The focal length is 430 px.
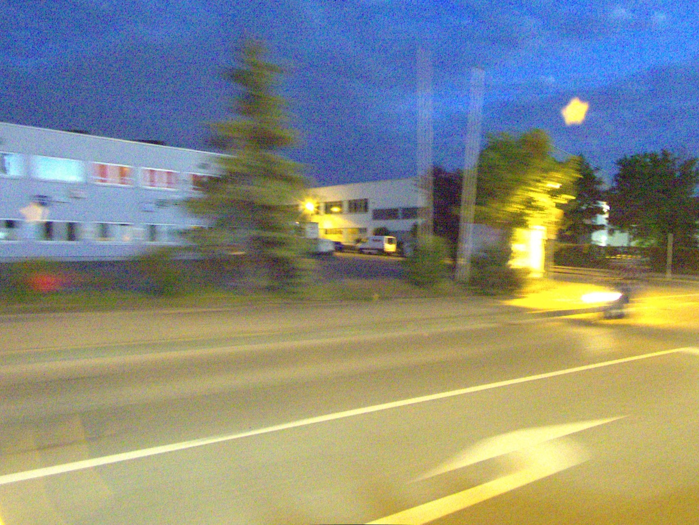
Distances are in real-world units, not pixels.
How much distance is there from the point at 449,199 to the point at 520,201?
11.2 metres

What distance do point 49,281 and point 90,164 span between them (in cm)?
1869

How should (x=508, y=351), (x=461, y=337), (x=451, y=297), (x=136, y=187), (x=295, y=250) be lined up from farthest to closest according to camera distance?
1. (x=136, y=187)
2. (x=451, y=297)
3. (x=295, y=250)
4. (x=461, y=337)
5. (x=508, y=351)

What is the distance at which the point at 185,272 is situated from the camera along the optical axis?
948 cm

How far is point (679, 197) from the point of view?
4179 cm

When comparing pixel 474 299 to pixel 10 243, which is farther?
pixel 10 243

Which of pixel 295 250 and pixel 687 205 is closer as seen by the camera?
pixel 295 250

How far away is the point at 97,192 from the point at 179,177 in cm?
455

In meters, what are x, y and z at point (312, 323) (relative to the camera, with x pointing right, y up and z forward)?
(-0.72, -1.16, 8.47)

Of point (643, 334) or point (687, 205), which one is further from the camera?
point (687, 205)

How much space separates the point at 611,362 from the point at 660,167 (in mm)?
47747

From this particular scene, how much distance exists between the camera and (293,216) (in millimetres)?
10280

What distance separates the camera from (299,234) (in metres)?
10.6

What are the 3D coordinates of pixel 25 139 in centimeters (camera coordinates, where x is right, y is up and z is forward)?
(-1624, 591, 2221)

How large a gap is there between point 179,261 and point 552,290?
1396cm

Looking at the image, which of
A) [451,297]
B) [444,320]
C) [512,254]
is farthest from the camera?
[512,254]

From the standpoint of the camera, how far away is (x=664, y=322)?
10.5 metres

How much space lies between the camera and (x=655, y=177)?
139 ft

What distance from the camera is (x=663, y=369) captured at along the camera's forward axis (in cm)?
602

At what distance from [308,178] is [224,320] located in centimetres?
388

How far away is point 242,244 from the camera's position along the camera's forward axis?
33.6ft

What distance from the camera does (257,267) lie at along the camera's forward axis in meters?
10.4

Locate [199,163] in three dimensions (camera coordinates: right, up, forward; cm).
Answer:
(-946, 600, 2755)
